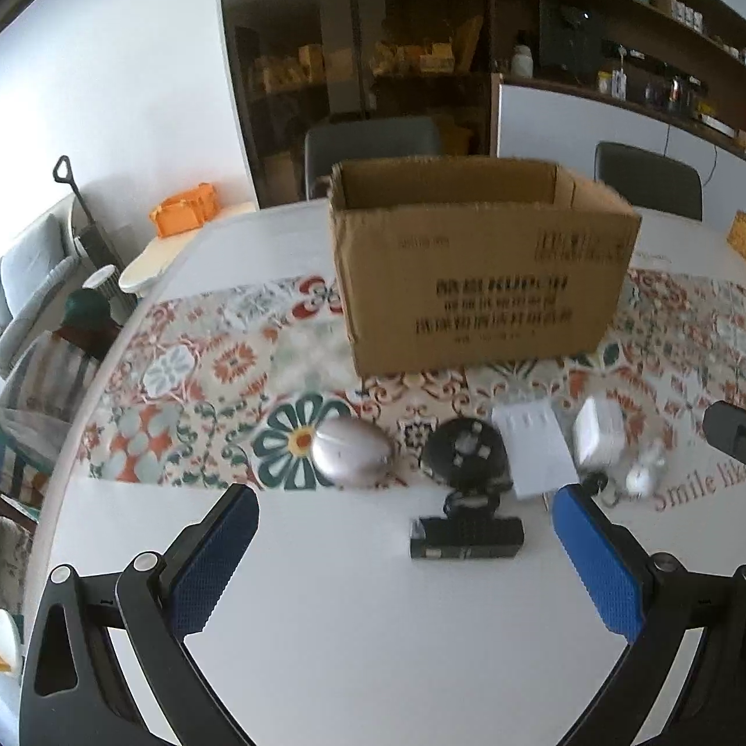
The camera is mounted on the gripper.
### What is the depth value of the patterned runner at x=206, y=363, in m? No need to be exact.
roughly 0.34 metres

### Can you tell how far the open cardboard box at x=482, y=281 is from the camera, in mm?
roughly 240 millimetres

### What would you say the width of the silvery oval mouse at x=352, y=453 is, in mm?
roughly 60 millimetres

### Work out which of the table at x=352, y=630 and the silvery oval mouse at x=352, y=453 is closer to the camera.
the table

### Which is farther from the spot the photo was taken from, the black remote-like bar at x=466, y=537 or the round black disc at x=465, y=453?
the round black disc

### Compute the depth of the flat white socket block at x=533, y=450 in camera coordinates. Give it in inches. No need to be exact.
roughly 9 inches

